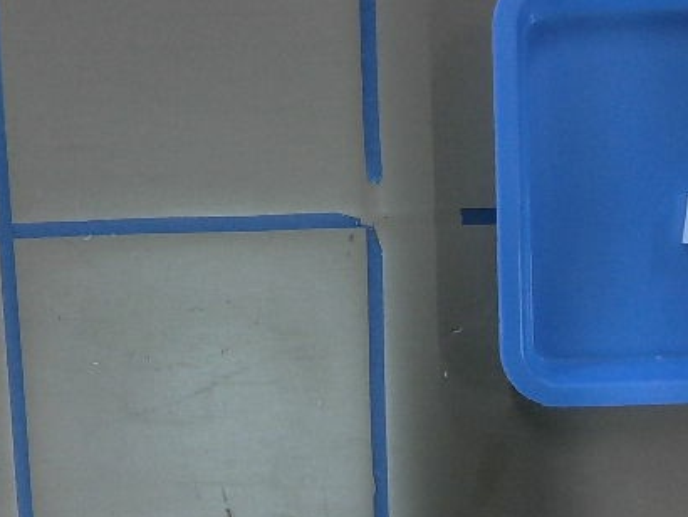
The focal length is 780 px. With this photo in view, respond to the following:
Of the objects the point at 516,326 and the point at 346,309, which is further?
the point at 346,309

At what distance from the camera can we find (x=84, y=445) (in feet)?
1.717

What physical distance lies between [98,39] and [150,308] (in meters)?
0.174

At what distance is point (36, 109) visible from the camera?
20.36 inches

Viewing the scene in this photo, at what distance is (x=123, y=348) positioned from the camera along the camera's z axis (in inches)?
20.44

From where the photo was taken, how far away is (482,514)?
50.8cm

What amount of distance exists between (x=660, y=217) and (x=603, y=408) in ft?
0.423

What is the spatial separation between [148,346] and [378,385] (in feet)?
0.506

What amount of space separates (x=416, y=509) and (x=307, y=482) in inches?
2.97

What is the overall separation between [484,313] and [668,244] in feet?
0.411

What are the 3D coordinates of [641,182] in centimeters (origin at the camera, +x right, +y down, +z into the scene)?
(18.9, -4.8, 49.2)

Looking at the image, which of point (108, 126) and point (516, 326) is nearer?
point (516, 326)

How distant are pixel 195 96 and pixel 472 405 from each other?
0.268 metres

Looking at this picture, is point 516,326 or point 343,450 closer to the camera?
point 516,326

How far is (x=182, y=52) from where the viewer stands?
1.671 ft

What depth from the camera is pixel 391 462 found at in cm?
51.0

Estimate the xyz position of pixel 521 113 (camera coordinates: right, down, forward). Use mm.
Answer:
(111, -91, 492)

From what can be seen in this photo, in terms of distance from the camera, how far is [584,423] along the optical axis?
501 mm

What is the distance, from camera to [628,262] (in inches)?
19.49

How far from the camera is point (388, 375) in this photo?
0.508m

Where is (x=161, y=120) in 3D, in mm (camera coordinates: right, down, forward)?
(-116, -88, 512)
